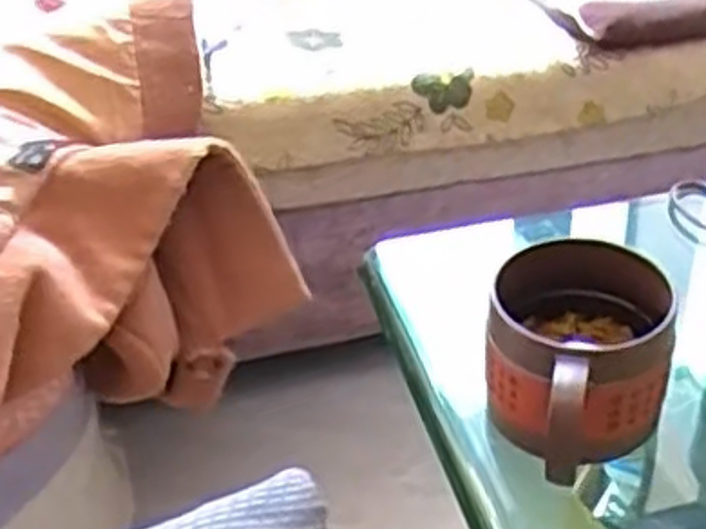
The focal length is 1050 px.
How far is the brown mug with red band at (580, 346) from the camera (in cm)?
52.6
